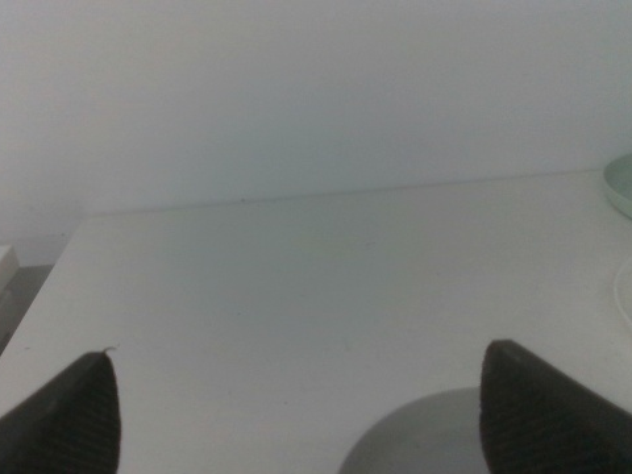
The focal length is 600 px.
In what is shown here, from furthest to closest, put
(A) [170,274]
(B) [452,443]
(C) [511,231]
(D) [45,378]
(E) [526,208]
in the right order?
(E) [526,208], (C) [511,231], (A) [170,274], (D) [45,378], (B) [452,443]

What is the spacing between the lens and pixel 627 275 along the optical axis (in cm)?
47.3

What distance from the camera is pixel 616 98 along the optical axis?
637mm

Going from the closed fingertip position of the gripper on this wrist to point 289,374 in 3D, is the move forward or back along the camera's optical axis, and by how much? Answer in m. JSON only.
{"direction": "forward", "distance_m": 0.278}

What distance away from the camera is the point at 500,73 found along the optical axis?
0.610m

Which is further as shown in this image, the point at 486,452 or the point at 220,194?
the point at 220,194

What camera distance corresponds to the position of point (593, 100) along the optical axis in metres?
0.636

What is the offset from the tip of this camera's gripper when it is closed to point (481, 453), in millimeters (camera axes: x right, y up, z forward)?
(93, -87, 214)

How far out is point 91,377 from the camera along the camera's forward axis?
10.2 centimetres

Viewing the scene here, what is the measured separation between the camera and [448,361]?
0.402 metres

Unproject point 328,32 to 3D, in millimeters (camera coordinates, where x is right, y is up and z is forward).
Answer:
(12, 196, 573)

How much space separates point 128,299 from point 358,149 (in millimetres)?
287

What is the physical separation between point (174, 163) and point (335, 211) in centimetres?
17.7

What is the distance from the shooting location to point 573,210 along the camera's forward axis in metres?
0.590

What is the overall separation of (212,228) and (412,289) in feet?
0.730

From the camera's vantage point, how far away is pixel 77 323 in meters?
0.464

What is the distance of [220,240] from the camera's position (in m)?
0.574

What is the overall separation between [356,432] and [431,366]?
2.98 inches

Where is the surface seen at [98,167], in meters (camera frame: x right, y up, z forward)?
(-0.230, 0.073, 0.618)

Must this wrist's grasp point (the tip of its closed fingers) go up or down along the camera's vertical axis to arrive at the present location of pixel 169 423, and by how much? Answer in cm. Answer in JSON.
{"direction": "down", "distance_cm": 8.4}

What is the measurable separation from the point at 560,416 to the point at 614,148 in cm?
65.0

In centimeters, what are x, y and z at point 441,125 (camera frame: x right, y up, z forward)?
(13.0, 11.6, 63.0)

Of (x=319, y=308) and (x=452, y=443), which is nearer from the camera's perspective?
(x=452, y=443)

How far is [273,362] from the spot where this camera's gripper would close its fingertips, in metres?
0.296

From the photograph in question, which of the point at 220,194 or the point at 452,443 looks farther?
the point at 220,194

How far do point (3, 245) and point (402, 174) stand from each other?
1.478ft

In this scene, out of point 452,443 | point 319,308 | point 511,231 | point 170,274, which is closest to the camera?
point 452,443
